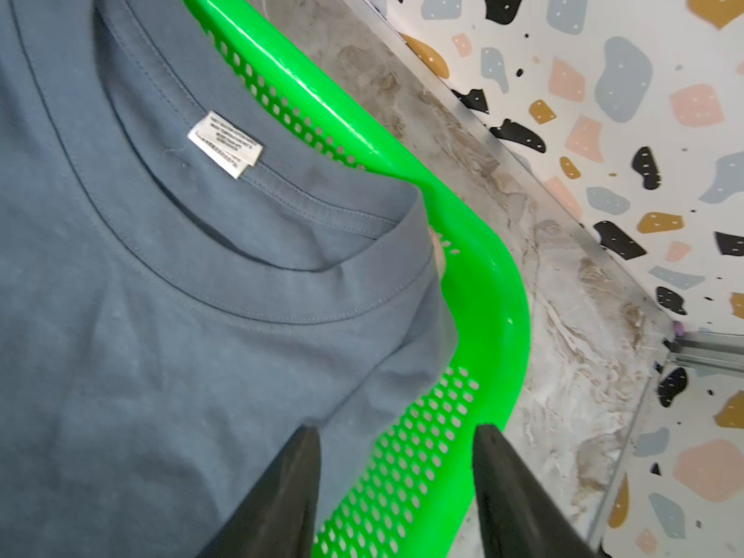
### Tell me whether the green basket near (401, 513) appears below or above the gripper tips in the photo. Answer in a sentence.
In the photo, the green basket near (401, 513) is below the gripper tips.

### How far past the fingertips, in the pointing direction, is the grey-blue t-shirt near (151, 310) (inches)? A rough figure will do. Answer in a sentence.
In the gripper's forward direction, the gap from the tips to the grey-blue t-shirt measures 2 inches.

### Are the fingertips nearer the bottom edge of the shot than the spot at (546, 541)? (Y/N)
N.

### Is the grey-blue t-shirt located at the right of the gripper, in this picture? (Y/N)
N.

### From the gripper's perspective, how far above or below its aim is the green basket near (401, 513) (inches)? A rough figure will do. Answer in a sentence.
The gripper's vertical error to the green basket, expressed in its own frame, is 4 inches down.

